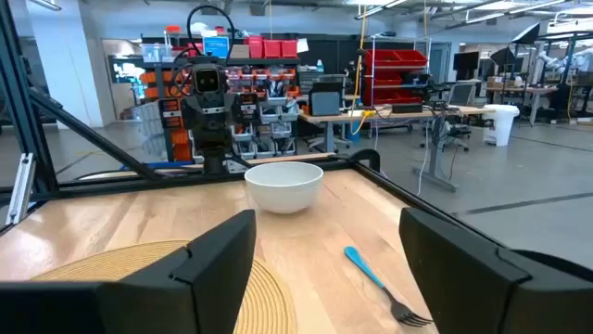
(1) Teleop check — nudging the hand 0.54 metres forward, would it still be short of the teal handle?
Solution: no
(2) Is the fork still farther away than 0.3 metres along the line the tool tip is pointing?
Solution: no
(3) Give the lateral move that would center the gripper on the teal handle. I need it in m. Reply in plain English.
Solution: About 0.065 metres right, I think.
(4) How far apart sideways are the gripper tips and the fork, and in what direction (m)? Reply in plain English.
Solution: Best guess: 0.101 metres right.
